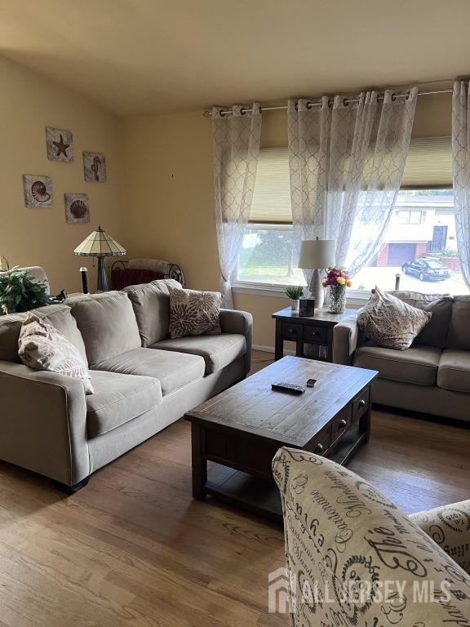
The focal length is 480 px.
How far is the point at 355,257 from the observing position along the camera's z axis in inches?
176

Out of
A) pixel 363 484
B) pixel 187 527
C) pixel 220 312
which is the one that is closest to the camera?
pixel 363 484

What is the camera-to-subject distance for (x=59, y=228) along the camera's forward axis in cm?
521

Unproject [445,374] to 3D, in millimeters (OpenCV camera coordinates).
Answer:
(1477, 426, 3363)

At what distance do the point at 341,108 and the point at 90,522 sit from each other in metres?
3.81

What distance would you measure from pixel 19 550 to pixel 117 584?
1.72ft

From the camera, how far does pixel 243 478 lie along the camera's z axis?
2.67m

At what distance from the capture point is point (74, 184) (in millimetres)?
5316

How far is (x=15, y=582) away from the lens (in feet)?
6.53

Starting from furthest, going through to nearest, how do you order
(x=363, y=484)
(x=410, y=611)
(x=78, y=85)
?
(x=78, y=85) → (x=363, y=484) → (x=410, y=611)

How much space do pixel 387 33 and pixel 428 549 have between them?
11.5ft

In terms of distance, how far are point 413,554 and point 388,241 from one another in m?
4.11

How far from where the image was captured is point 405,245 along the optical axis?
4.50m

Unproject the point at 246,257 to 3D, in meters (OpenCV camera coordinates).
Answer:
(0.13, -0.62, 5.29)

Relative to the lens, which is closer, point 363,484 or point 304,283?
point 363,484

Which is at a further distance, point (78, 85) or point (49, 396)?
point (78, 85)

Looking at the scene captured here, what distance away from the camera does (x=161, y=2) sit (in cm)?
338

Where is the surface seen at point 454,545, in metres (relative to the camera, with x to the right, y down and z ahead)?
(0.60, 0.63, 1.30)

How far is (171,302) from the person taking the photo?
409 cm

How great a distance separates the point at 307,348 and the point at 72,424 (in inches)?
103

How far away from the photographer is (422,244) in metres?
4.43

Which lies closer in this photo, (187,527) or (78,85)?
(187,527)

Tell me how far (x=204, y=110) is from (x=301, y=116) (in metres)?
1.16
